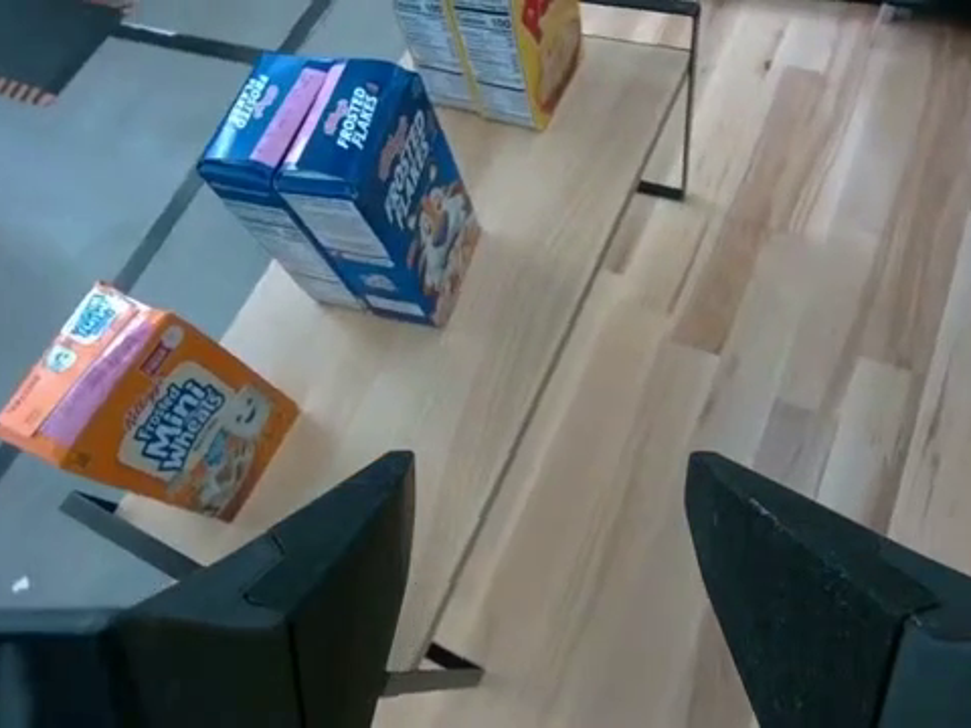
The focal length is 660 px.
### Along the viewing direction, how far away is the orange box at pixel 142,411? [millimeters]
The depth is 266 mm.

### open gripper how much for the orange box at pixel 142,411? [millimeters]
Around 70 mm, I'd say.

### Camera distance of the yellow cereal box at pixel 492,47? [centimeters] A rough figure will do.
Estimated at 36 cm.

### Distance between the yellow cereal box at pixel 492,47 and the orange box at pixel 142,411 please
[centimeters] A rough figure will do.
About 26 cm.

